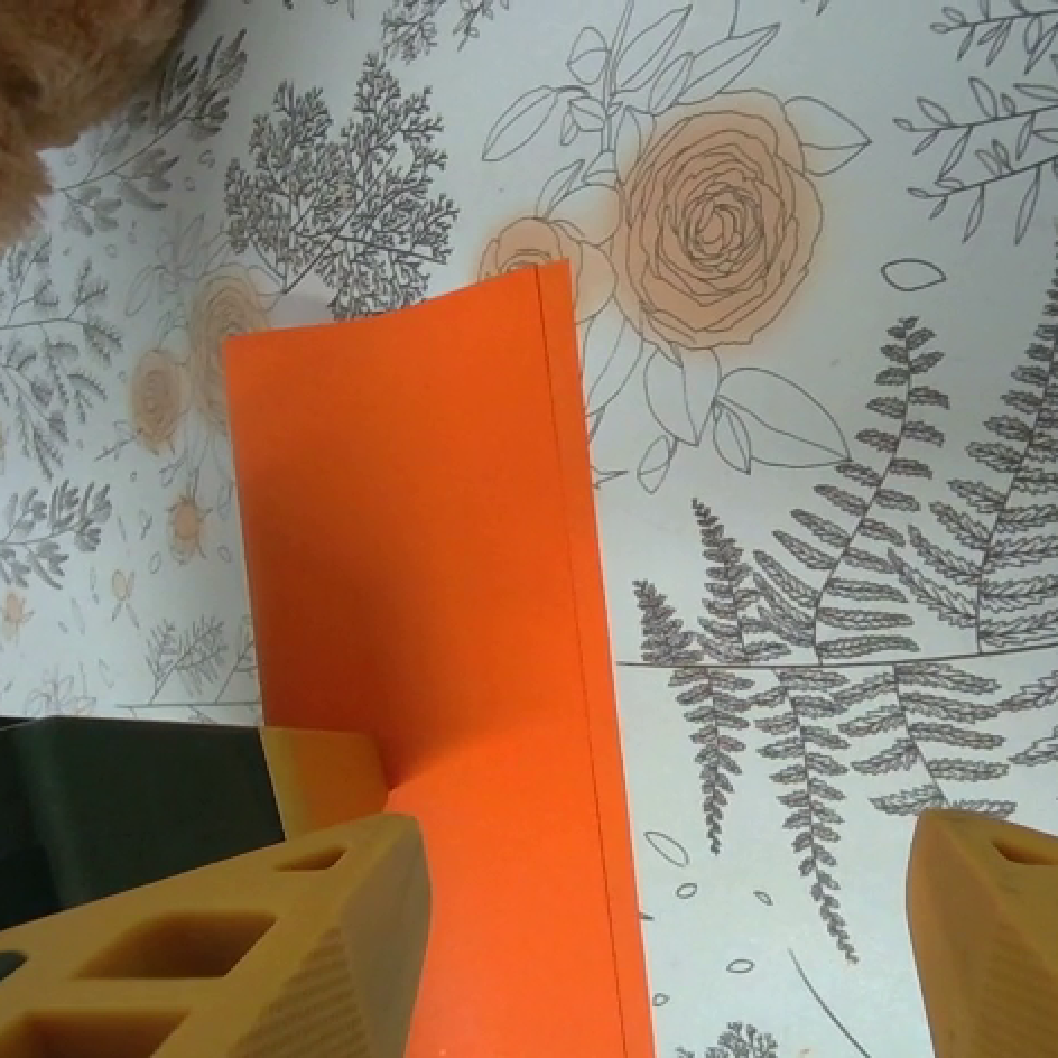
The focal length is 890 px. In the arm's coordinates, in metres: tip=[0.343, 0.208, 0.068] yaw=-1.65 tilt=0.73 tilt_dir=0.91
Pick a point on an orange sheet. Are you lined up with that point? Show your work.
Orange sheet: at (415, 476)
Where the gripper would land if lowered vertically: (873, 734)
Offset right in the picture ≈ -0.101 m
Offset up in the picture ≈ 0.039 m
Picture right, in the arm's axes = (cos(yaw), sin(yaw)) = (cos(-1.65), sin(-1.65)) = (-0.079, -0.997)
Picture up, in the arm's axes = (-sin(yaw), cos(yaw)) = (0.997, -0.079)
Move = offset right * picture right + offset up * picture up = -0.101 * (-0.079, -0.997) + 0.039 * (0.997, -0.079) = (0.047, 0.098) m
Goal = tip + move = (0.343, 0.208) + (0.047, 0.098) = (0.390, 0.306) m
Distance to move = sqrt(0.047^2 + 0.098^2) = 0.109 m
Lined up (within 0.02 m)? 0.109 >= 0.02, so no
